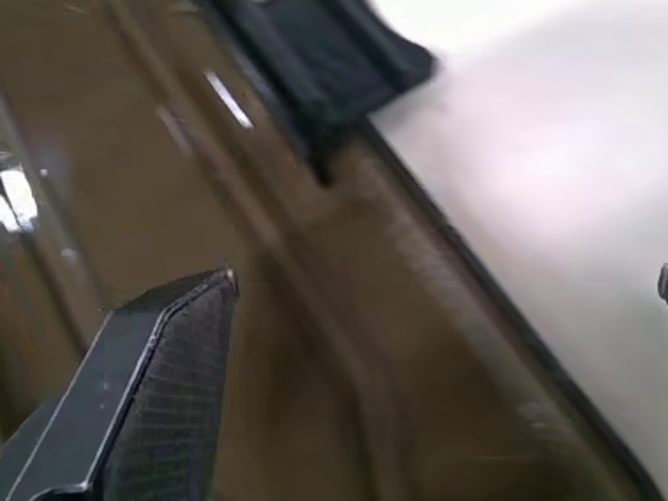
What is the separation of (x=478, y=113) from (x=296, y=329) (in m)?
0.050

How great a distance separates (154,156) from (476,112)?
6.0cm

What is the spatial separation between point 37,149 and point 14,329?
0.038 meters

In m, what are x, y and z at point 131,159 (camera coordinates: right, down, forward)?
(-0.038, -0.017, 0.132)

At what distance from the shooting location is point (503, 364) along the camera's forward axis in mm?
106

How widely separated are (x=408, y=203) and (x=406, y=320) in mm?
20

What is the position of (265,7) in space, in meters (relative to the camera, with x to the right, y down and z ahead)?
(-0.013, -0.045, 0.130)

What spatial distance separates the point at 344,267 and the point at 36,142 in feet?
0.225

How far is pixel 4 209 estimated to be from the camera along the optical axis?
13.3 cm

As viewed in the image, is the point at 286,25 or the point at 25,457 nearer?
the point at 25,457

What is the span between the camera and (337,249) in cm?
11.6

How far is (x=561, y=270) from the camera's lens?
0.111m

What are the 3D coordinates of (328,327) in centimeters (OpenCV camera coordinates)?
(-0.1, 1.2, 11.2)

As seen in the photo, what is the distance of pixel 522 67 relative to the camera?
126 mm

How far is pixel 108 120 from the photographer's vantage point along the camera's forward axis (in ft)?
0.445

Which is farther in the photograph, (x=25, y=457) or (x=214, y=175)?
(x=214, y=175)

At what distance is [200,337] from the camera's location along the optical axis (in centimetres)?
8.6

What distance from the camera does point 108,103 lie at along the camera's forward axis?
0.449ft

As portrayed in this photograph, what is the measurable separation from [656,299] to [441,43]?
0.060m

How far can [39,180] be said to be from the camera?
0.440ft
